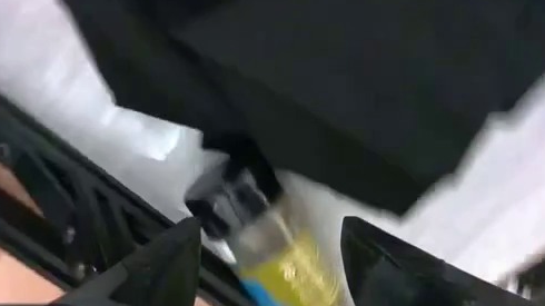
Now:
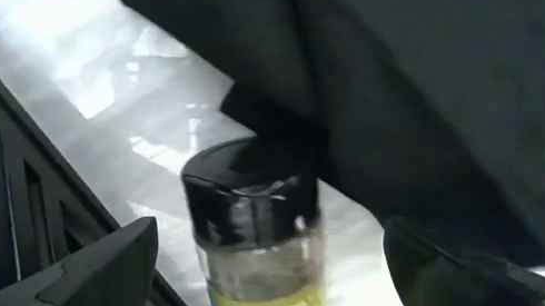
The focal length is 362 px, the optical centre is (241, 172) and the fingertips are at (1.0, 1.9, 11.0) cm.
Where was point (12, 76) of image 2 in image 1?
[73, 138]
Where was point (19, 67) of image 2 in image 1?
[74, 133]
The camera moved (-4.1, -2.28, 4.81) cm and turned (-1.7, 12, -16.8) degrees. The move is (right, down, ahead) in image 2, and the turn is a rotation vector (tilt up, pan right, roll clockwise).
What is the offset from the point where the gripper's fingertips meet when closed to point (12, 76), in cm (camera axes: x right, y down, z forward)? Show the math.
Match in image 1: (73, 138)
Lens distortion: small
Without the rotation = (73, 138) rotated by (1.7, -12, 16.8) degrees = (-9, 57)
Parallax in x = -9 − 12 = -21 px
Pixels from centre = -9 − 241 = -250 px
Depth = (focal length × move right − pixels from centre × move ahead) ÷ parallax = (362 × (-4.1) − (-250) × 4.81) ÷ (-21) = (-1484.2 − (-1202.5)) ÷ (-21) = -281.7 ÷ (-21) = 13.4 cm
Right of the camera = (x − centre x) × depth ÷ focal length = (12 − 241) × 13.4 ÷ 362 = -8.5 cm
Down from the camera = (y − centre y) × depth ÷ focal length = (76 − 172) × 13.4 ÷ 362 = -3.6 cm
Offset = (right, down, depth) − fingertips = (-8.5, -3.6, 13.4) − (1.0, 1.9, 11.0) = (-9.5, -5.5, 2.4) cm
Between the fingers? no
